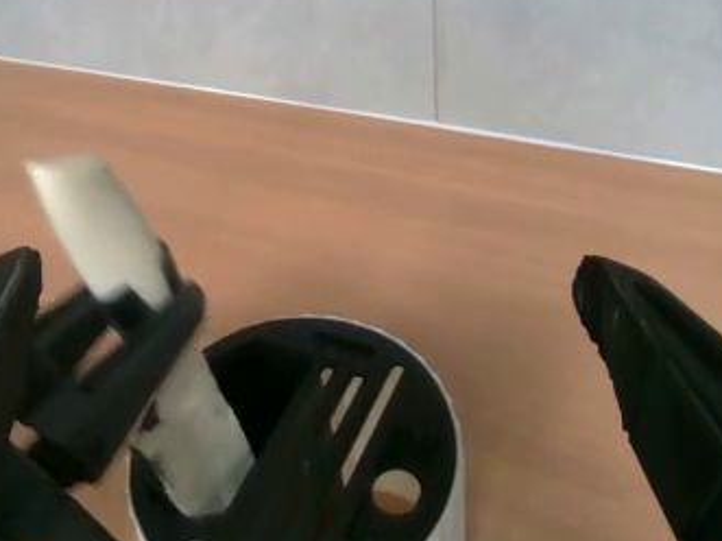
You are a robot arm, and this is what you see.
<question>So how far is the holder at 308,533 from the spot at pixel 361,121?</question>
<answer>Approx. 22.6 inches.</answer>
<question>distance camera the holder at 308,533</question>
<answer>Approx. 12.0 inches.</answer>
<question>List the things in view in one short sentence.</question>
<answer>A pale, flat, elongated object, a round container with a black slotted top, black gripper parts, a wood-toned surface and a grey tiled area are in view.</answer>
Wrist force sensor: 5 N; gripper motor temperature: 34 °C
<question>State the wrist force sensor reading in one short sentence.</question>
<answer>The wrist force sensor reads 5 N.</answer>
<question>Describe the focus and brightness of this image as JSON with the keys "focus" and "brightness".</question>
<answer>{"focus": "soft, with blur on the pale object at the left", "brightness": "moderate"}</answer>
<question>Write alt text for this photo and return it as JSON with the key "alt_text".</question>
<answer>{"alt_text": "Black gripper parts and a blurry pale strip-like object near a round container with a black slotted top, on a wood-toned surface."}</answer>
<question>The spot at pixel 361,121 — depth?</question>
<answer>Approx. 31.7 inches.</answer>
